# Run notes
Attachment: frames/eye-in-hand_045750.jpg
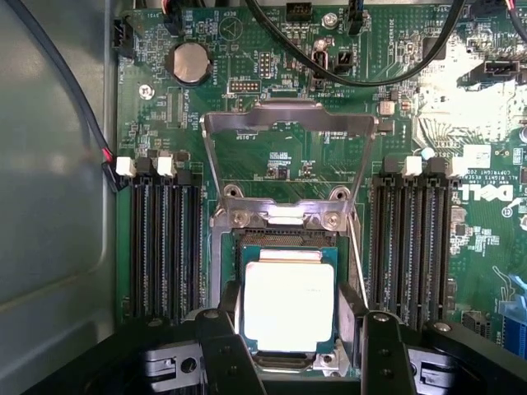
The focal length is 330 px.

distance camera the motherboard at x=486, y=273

16.1 centimeters.

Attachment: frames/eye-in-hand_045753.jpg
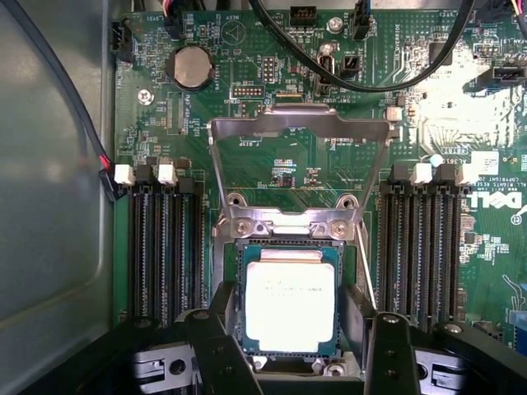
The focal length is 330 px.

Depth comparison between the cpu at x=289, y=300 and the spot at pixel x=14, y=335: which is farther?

The cpu at x=289, y=300.

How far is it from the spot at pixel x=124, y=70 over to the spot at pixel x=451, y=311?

20.2 centimeters.

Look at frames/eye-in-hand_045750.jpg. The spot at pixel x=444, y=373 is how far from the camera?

9.2 centimeters.

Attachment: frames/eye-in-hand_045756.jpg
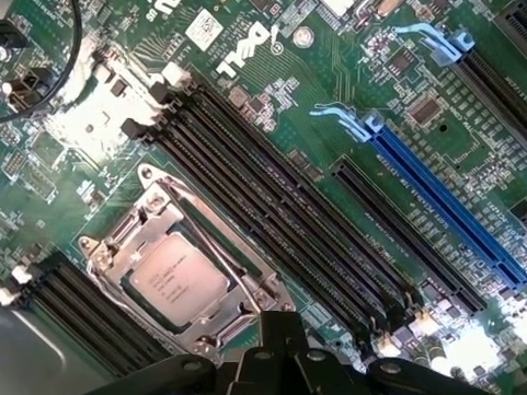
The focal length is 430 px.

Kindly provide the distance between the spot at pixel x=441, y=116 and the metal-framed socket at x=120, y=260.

16.2 centimeters.

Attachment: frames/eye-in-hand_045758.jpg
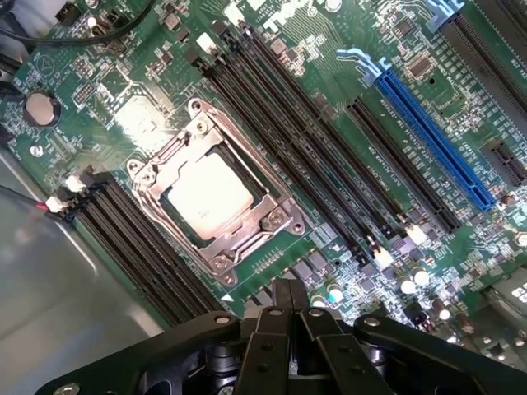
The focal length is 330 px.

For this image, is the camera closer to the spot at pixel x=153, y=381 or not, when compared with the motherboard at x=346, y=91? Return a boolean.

True

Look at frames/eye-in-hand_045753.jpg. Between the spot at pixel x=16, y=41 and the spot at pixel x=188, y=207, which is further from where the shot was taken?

The spot at pixel x=188, y=207.

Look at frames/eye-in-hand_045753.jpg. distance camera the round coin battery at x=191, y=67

15.8 centimeters.

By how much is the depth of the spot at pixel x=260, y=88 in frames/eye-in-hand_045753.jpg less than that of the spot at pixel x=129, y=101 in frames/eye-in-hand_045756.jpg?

3.4 centimeters.

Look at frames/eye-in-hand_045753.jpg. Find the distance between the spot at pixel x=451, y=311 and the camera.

15.5 centimeters.

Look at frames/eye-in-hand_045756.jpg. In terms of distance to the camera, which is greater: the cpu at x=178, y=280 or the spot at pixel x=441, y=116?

The cpu at x=178, y=280.

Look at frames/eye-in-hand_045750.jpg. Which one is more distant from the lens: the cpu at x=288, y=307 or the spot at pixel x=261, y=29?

The spot at pixel x=261, y=29.

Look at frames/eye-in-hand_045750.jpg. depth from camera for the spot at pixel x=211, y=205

16.9 centimeters.

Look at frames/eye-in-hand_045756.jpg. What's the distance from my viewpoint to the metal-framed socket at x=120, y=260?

21.5 centimeters.

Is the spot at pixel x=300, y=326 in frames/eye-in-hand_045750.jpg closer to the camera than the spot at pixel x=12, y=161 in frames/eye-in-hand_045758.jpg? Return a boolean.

True

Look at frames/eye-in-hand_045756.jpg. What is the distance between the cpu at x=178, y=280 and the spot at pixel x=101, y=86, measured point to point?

9.9 centimeters.

